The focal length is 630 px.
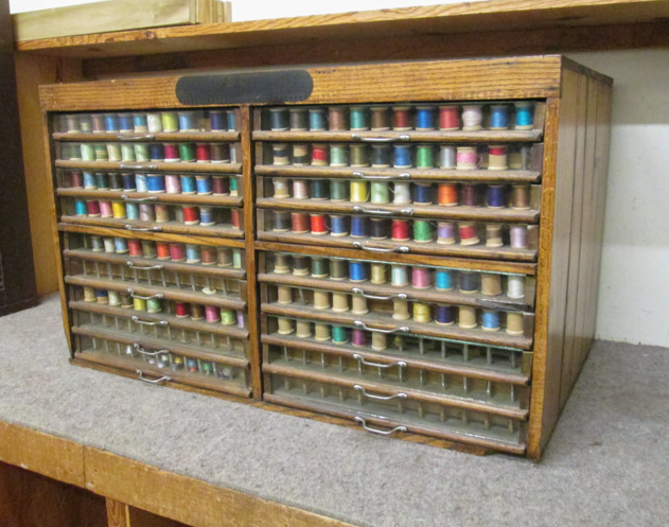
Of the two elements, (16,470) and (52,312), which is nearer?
(16,470)

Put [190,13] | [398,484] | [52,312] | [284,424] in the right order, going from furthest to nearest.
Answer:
[52,312], [190,13], [284,424], [398,484]

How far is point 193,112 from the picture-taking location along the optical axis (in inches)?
44.4

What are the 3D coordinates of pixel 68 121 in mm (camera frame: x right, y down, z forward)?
(-526, -281, 1265)

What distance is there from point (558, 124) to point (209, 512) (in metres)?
0.73

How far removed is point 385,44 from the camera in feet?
4.70

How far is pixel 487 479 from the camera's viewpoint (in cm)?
90

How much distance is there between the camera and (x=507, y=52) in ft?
4.42

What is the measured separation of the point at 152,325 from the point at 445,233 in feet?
2.06

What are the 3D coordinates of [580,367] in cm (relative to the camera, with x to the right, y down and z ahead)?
(50, 21, 127)

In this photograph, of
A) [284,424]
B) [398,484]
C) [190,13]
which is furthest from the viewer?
[190,13]

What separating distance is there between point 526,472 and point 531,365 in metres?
0.16

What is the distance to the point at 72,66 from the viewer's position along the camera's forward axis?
1.86m

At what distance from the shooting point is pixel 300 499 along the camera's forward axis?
87cm

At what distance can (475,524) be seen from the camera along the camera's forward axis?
31.7 inches

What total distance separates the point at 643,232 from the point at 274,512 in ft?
3.27

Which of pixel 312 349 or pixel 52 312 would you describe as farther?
pixel 52 312

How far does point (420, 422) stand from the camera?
102cm

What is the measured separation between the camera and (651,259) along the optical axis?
1376 millimetres

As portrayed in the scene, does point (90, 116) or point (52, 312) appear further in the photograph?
point (52, 312)

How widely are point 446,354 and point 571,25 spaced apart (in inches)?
29.2

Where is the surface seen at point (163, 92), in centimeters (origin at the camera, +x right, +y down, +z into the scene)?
(-30, -30, 112)

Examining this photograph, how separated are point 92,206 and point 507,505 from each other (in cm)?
95
